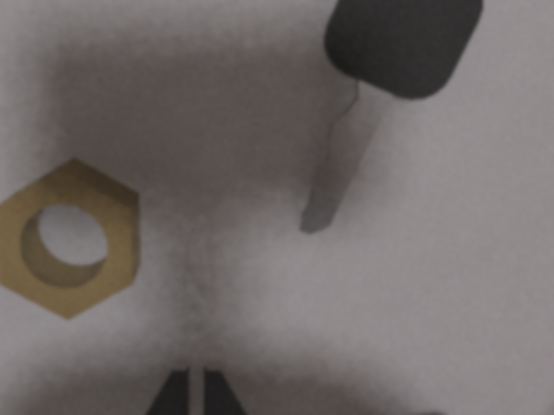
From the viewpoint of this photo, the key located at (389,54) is 12.7 cm away.
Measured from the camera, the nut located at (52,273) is 12.8 cm away.
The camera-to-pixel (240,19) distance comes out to 12.6 cm.
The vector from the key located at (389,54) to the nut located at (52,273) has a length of 7.7 cm.
